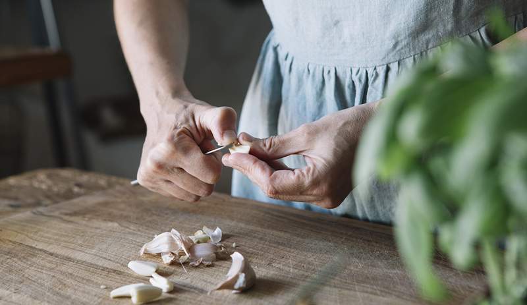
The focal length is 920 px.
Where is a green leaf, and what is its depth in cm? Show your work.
Pixel: (417, 247)
Endpoints: (401, 190), (434, 301)
Span in the image = √((434 - 401)² + (301 - 190)²) = 116 px
True span ≈ 7.3 cm
Distance from the camera = focal length · true span / span in the image = 920 · 7.3 / 116 = 57.9 cm
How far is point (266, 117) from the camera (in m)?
1.07
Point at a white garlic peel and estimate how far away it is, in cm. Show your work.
Pixel: (238, 275)
Endpoints: (232, 291), (245, 259)
Span in the image = √((245 - 232)² + (291 - 259)²) = 35 px
True span ≈ 3.0 cm
Distance from the camera = focal length · true span / span in the image = 920 · 3.0 / 35 = 78.9 cm
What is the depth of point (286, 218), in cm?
96.4
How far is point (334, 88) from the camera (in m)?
0.99
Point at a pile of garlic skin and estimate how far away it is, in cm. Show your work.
Pixel: (188, 247)
Endpoints: (141, 248), (224, 247)
Span in the image = √((224 - 141)² + (248 - 247)²) = 83 px
True span ≈ 7.9 cm
Distance from the camera = focal length · true span / span in the image = 920 · 7.9 / 83 = 87.6 cm
